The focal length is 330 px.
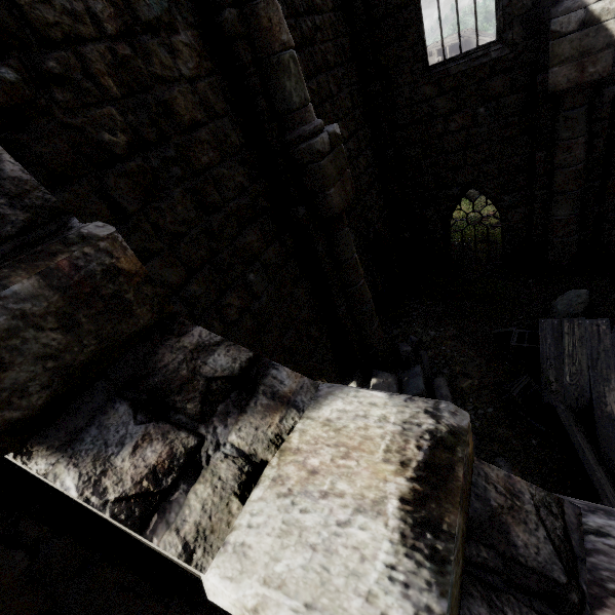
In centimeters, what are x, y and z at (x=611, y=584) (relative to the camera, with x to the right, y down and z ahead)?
(100, 91, 107)

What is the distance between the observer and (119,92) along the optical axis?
10.9 ft

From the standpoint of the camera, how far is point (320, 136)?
510cm

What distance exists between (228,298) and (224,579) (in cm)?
388

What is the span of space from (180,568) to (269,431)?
4068 millimetres

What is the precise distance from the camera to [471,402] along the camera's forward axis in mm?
6739

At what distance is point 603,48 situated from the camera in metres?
5.99

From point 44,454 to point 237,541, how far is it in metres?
0.70

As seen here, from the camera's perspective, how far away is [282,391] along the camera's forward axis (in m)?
1.38

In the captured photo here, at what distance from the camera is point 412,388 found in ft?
22.9

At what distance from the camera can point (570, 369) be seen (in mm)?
5974

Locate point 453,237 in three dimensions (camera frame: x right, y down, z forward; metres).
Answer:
(6.01, -2.89, 13.38)

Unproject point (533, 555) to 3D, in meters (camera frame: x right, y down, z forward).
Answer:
(0.77, 0.85, 1.12)

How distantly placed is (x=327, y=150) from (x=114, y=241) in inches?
185

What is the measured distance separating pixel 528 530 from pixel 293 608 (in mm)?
891

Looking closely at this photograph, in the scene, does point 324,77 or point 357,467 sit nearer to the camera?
point 357,467

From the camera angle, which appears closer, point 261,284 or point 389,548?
point 389,548

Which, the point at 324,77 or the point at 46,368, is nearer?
the point at 46,368

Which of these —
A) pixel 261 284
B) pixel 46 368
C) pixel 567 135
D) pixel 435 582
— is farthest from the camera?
pixel 567 135

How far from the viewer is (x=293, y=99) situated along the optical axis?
192 inches

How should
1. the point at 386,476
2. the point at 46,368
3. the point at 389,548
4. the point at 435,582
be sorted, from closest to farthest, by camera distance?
the point at 435,582, the point at 389,548, the point at 386,476, the point at 46,368

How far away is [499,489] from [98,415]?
154cm

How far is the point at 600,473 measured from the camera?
461 centimetres
